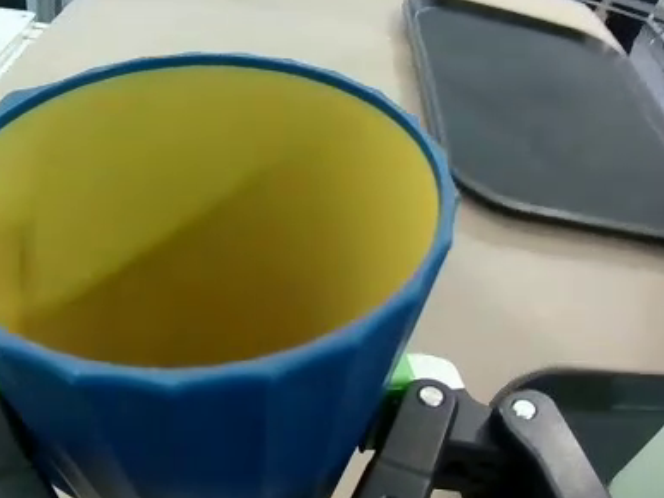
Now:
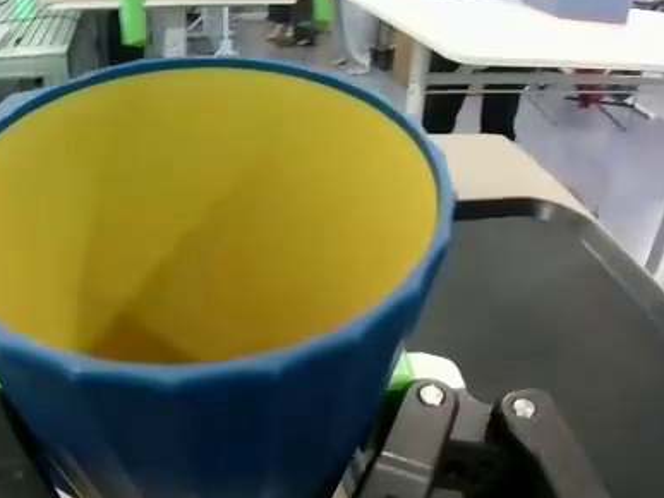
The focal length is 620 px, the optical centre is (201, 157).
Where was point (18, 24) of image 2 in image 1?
out of view
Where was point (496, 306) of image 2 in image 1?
[541, 72]
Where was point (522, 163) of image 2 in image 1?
[592, 21]
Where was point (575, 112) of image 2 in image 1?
out of view
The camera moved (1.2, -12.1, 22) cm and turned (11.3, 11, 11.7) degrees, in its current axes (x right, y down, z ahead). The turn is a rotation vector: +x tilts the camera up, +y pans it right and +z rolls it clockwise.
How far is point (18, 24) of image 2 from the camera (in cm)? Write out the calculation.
In image 1: out of view, so can't triangulate
Depth by eye ≈ 165.5 cm
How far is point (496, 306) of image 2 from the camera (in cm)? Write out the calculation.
In image 1: (541, 72)
Lens distortion: too large to triangulate
Depth by eye ≈ 36.2 cm
